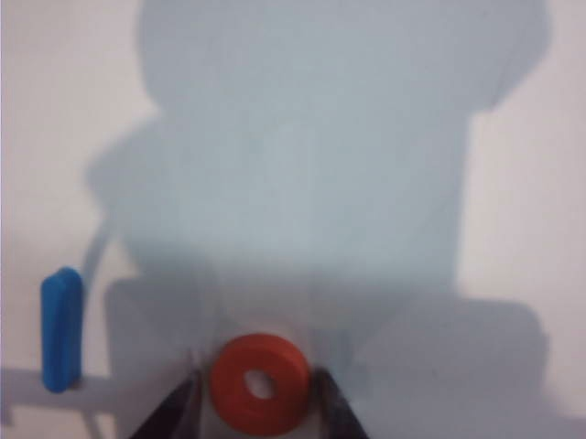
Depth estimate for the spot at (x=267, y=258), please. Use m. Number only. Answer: 0.095
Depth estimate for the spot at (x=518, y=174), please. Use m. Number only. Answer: 0.085
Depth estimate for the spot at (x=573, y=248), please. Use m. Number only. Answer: 0.088
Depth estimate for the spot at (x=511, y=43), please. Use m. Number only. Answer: 0.080
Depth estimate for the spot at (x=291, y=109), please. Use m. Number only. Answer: 0.087
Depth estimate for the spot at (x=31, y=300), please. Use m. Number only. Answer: 0.105
